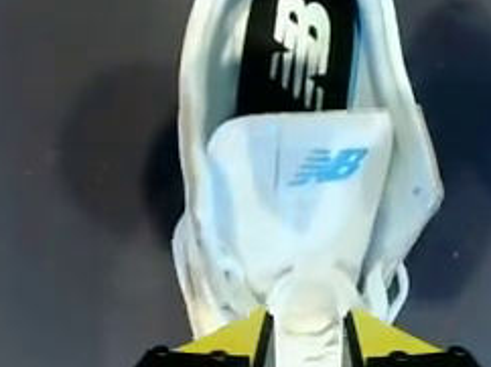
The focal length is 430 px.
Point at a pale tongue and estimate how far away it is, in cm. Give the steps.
Pixel: (297, 181)
Opposite edges: (214, 208), (379, 202)
Size in pixels = √((379 - 214)² + (208 - 202)²) = 165 px
Real size ≈ 5.7 cm
Distance = focal length · real size / size in pixels = 430 · 5.7 / 165 = 14.9 cm
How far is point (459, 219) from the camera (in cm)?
27.5
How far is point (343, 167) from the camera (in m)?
0.15
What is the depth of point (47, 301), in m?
0.23
